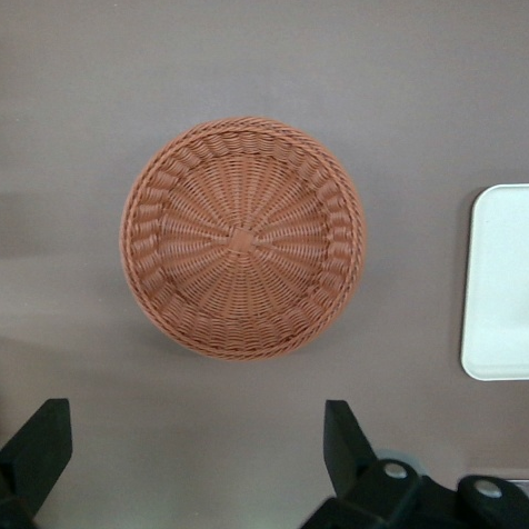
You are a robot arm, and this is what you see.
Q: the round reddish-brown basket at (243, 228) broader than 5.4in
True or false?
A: True
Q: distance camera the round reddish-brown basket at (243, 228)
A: Approximately 21.8in
